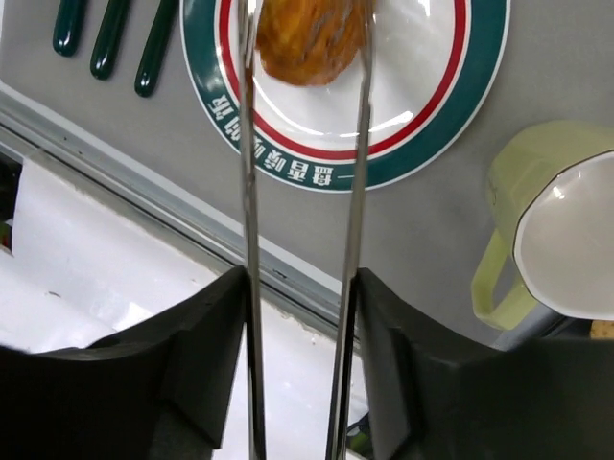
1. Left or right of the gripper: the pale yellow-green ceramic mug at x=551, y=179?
right
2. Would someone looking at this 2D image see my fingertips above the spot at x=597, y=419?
yes
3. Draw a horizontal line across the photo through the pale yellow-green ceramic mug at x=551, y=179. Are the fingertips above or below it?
below
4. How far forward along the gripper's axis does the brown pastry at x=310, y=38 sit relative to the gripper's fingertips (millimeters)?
129
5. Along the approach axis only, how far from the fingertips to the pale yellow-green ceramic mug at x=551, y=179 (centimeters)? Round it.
3
